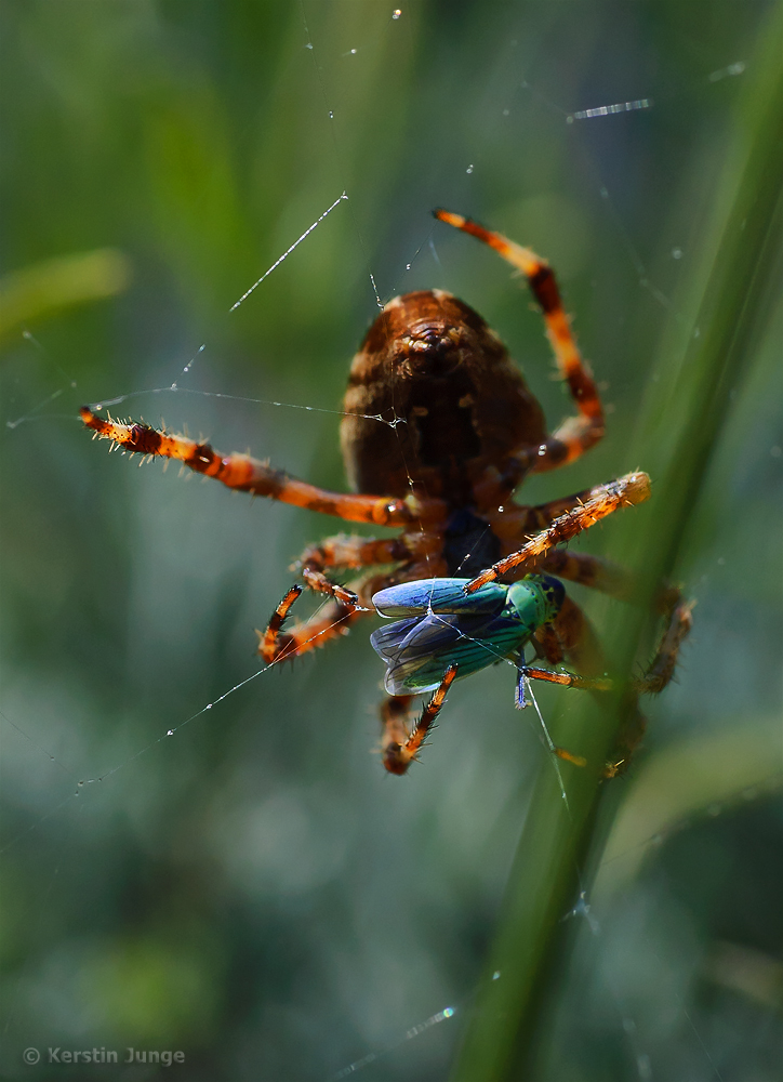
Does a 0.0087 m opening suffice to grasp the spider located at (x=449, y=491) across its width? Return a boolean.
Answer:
False
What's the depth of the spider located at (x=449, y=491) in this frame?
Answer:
0.051 m.
